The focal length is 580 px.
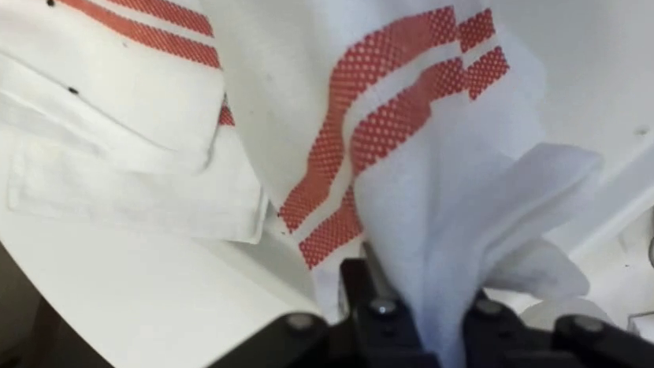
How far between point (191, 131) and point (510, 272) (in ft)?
0.650

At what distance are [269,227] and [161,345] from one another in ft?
0.410

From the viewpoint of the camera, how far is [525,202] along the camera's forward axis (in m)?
0.149

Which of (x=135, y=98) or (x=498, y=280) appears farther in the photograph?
(x=135, y=98)

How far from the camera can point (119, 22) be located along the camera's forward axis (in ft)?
0.939

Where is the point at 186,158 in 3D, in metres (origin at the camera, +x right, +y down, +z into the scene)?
(-0.076, -0.013, 0.307)

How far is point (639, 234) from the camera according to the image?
0.388 meters

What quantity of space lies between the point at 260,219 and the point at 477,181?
0.196 m

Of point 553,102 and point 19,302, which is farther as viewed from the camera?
point 19,302

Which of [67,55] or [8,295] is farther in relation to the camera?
[8,295]

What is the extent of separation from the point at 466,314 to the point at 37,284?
328 mm

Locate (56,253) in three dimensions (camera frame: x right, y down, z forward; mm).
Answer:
(-174, 44, 359)

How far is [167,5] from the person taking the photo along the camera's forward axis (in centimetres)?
28.6

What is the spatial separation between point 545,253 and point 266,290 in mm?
222

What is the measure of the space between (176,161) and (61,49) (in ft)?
0.266

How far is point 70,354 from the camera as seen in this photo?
1.223m

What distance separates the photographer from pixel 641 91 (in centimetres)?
34.9

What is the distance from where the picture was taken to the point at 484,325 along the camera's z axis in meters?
0.126

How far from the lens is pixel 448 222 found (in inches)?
5.77

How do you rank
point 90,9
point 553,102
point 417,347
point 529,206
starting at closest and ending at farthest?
point 417,347 → point 529,206 → point 90,9 → point 553,102

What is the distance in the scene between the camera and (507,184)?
15.4 centimetres

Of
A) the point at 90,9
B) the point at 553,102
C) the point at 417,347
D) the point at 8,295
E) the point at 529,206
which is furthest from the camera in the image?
the point at 8,295

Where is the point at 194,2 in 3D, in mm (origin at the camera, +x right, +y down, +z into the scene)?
(-66, -90, 290)
